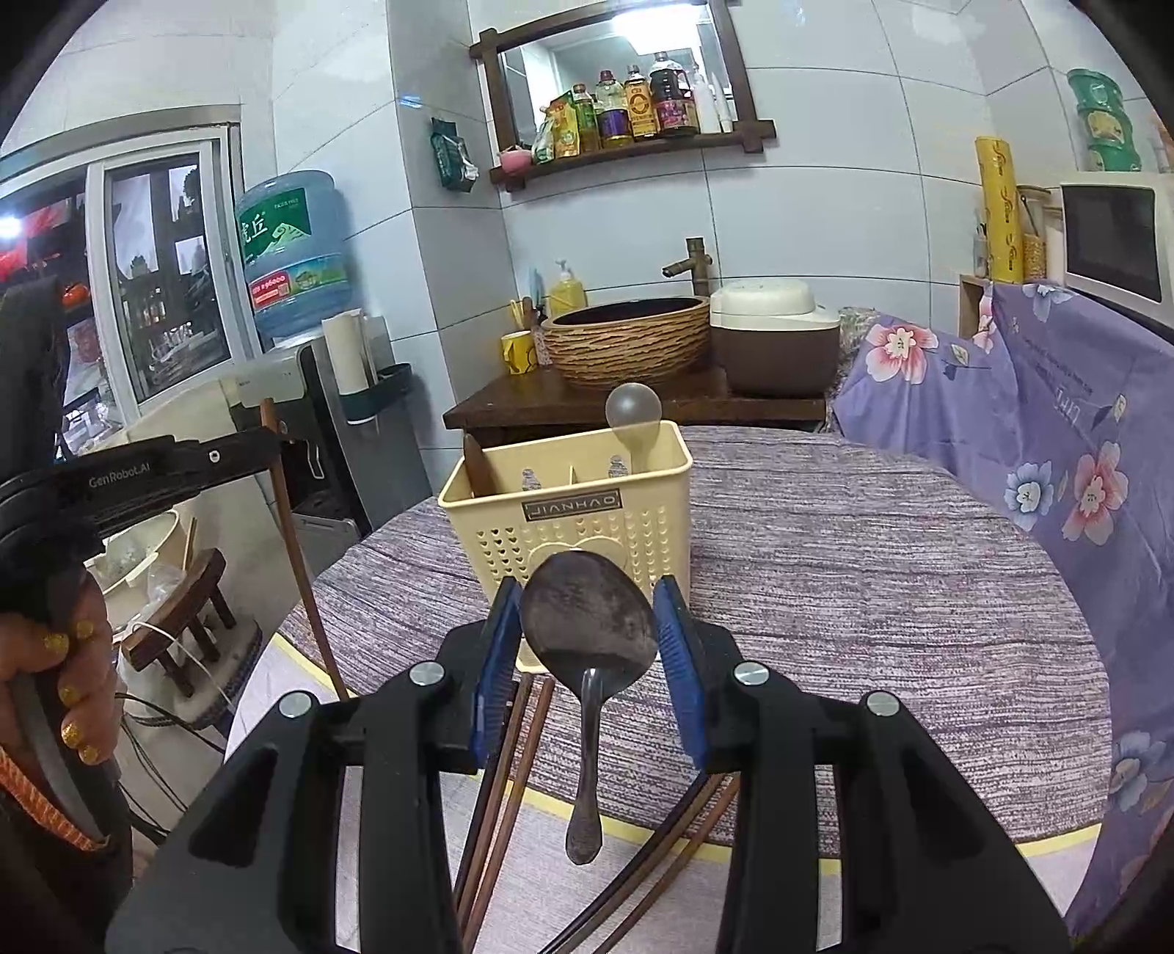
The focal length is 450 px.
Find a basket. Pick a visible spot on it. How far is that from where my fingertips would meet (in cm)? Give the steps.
Where the fingertips would meet: pixel (591, 598), depth ≈ 12.9 cm
Basket: pixel (573, 514), depth ≈ 24.2 cm
Ahead = object depth - fingertip depth = 24.2 - 12.9 = 11.3 cm
Right of the fingertips ≈ -0.9 cm
Down from the fingertips ≈ -1.5 cm
Total distance = √(ahead² + right² + down²) = √(11.3² + (-0.9)² + (-1.5)²) = 11.4 cm
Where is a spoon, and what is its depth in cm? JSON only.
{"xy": [630, 422], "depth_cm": 28.5}
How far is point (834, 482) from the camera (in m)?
0.448
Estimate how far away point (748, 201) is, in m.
0.942
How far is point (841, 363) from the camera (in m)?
0.704
